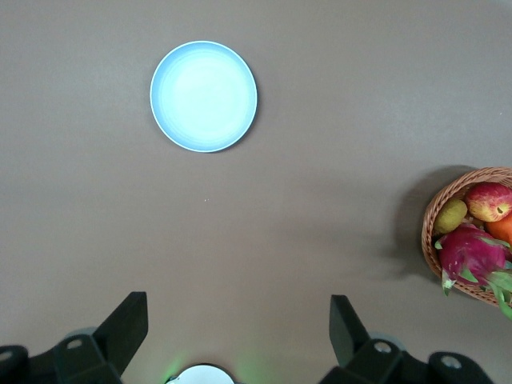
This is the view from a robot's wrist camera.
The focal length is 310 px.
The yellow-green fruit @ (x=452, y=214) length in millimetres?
Roughly 69 mm.

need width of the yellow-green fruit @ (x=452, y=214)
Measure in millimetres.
Roughly 45 mm.

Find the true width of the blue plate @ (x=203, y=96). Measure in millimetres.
Roughly 195 mm.

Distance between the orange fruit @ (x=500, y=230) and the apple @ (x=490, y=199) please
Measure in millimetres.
Roughly 66 mm.

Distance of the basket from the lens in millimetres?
Roughly 562 mm.

